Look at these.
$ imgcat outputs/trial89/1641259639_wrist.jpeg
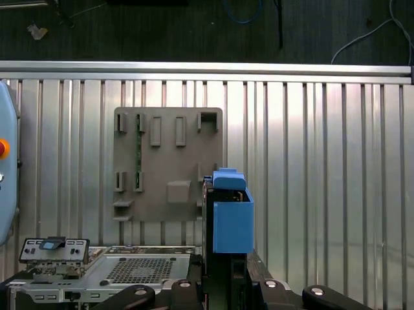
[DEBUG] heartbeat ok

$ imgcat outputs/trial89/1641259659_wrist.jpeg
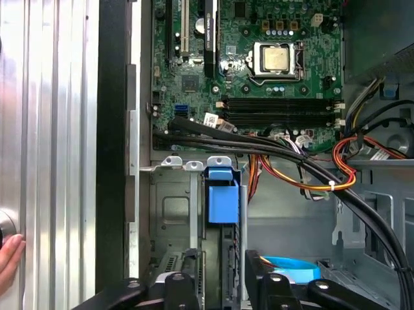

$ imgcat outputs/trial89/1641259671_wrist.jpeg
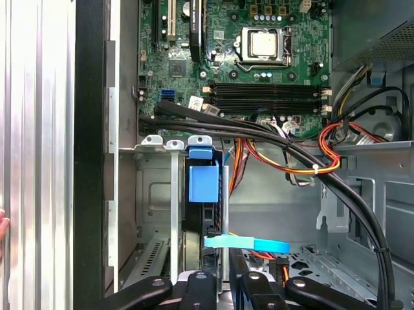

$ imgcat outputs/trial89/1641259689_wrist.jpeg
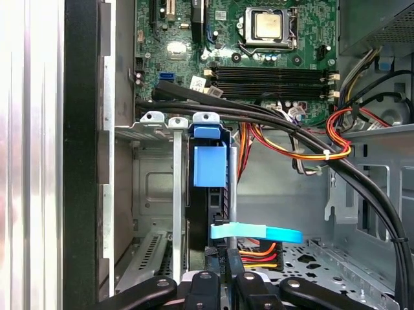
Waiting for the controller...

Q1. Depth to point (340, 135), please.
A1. roughly 11.6 inches

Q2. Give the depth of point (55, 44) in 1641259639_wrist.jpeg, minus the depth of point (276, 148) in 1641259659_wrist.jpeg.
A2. 40.1 inches

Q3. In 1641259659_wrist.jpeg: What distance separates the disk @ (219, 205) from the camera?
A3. roughly 7.2 inches

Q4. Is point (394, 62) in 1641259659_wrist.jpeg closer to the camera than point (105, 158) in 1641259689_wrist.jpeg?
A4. no

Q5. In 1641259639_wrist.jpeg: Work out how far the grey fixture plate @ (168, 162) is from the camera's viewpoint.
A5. roughly 19.0 inches

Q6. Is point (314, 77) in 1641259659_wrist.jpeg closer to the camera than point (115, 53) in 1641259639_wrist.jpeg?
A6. yes

